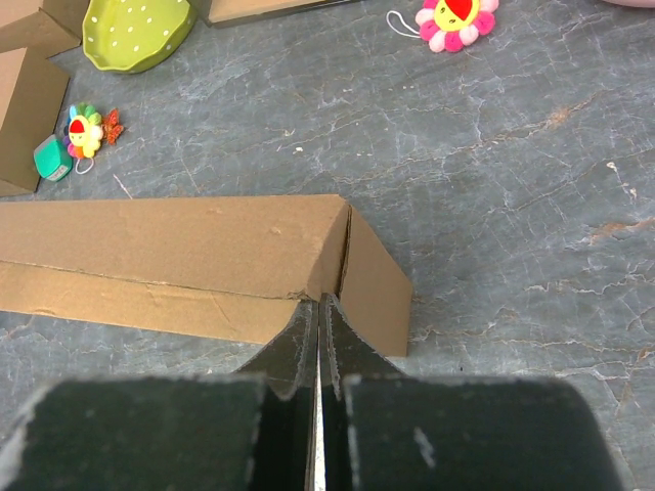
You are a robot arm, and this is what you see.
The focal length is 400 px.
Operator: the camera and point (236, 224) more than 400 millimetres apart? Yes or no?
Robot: No
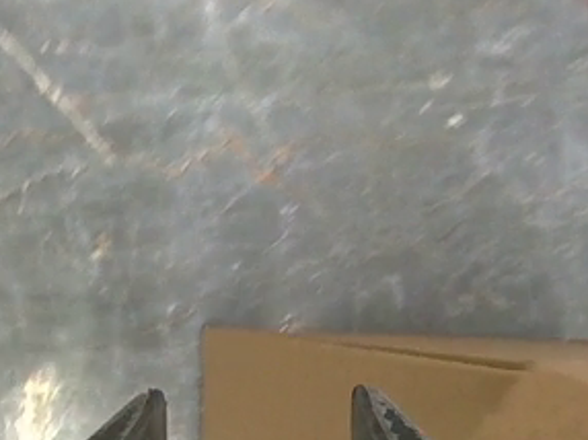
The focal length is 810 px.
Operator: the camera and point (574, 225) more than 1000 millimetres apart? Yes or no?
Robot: No
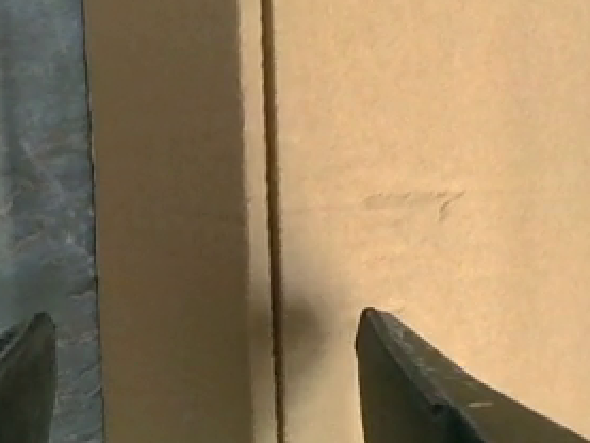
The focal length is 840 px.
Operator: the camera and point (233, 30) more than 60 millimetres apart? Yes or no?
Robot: Yes
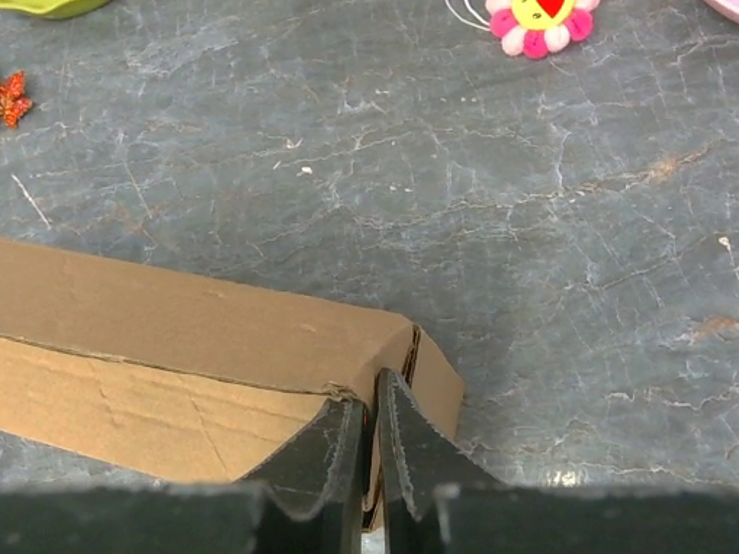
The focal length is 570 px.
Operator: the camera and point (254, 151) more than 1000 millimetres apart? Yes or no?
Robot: No
